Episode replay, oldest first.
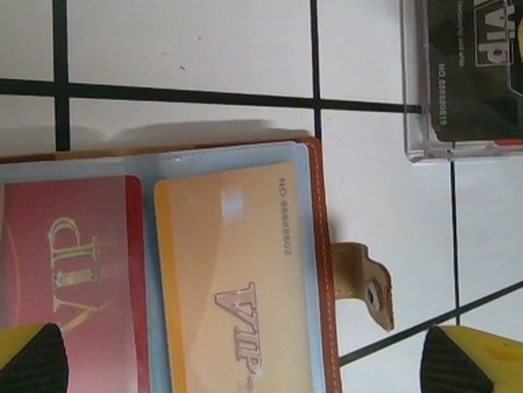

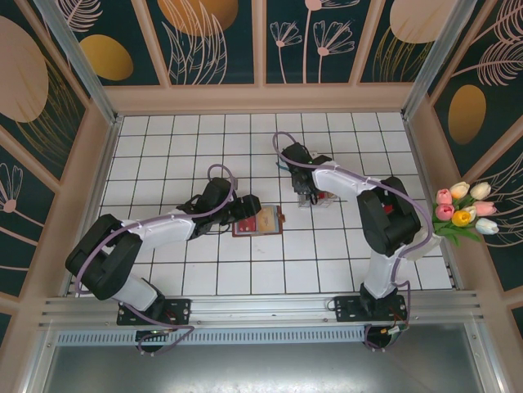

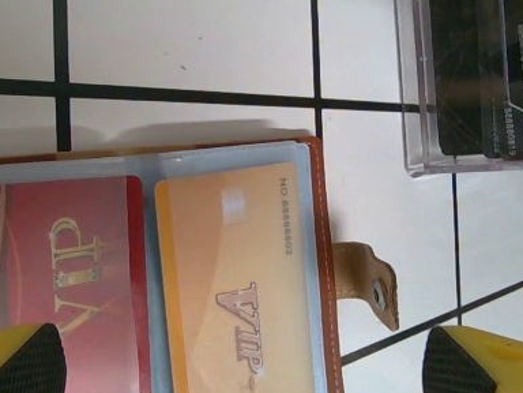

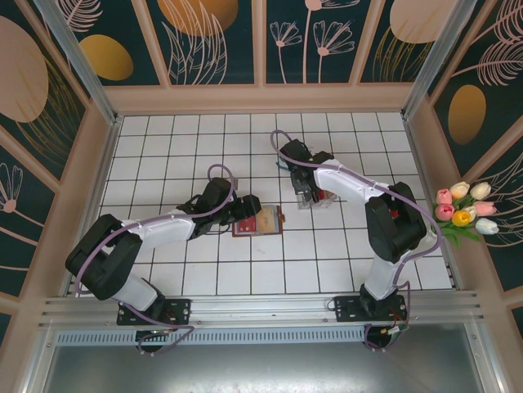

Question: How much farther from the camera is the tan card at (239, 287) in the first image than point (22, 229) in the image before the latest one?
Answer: 4.5 centimetres.

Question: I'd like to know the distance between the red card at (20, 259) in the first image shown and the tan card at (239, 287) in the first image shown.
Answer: 6.6 centimetres.

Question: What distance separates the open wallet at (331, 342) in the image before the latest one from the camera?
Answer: 19.7 centimetres.

